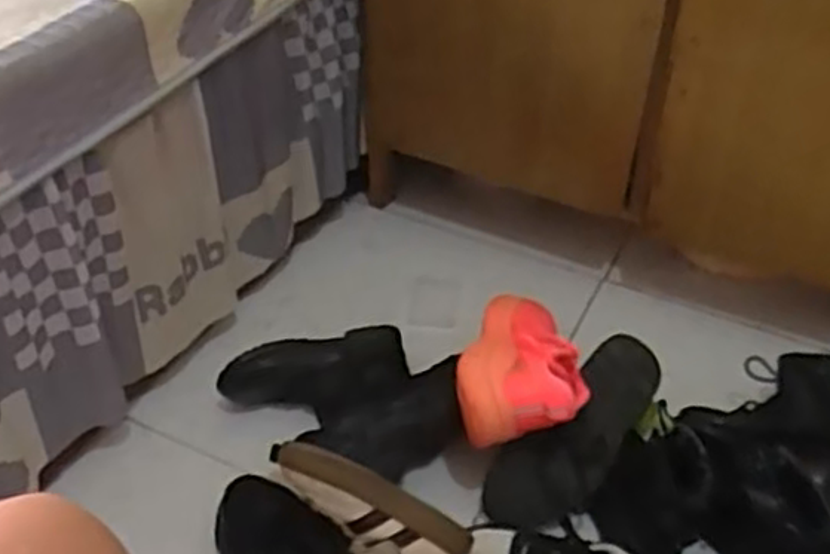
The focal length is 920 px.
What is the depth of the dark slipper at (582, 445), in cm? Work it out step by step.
Edges: (656, 357), (495, 525)
Physical size across the view ≈ 24.3 cm
Size in the image = √((656 − 495)² + (525 − 357)²) = 233 px
Depth = focal length × physical size / size in the image = 920 × 24.3 / 233 = 95.9 cm
